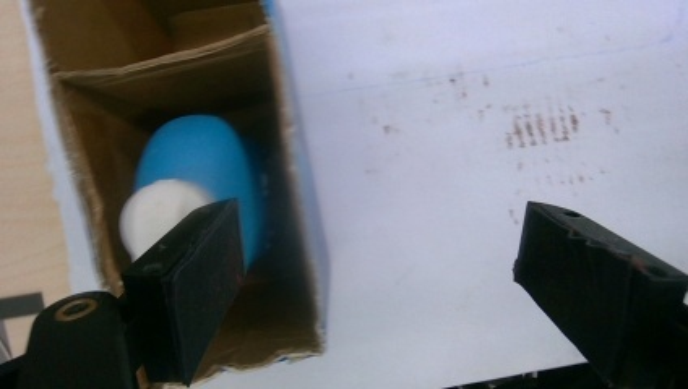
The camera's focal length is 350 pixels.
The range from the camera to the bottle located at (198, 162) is 15 centimetres.
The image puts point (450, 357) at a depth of 34 centimetres.
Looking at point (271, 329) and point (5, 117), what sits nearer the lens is point (271, 329).
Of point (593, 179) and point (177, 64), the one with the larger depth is point (593, 179).
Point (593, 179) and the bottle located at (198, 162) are 36 centimetres apart.
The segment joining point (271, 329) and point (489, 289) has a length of 23 centimetres.
